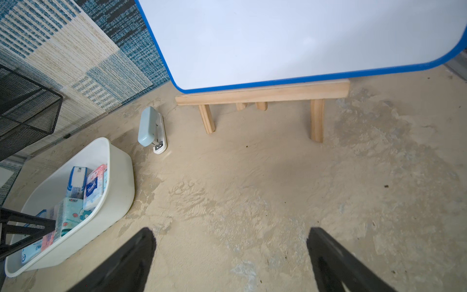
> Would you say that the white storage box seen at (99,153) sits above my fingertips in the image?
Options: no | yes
yes
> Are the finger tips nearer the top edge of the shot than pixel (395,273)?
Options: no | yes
yes
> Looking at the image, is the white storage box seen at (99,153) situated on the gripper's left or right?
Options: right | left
left
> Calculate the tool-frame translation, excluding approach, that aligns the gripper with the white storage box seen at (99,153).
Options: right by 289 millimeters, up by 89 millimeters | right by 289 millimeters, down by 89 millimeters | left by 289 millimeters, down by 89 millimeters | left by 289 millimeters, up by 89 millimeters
left by 289 millimeters, down by 89 millimeters
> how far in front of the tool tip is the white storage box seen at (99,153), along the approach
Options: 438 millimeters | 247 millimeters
247 millimeters
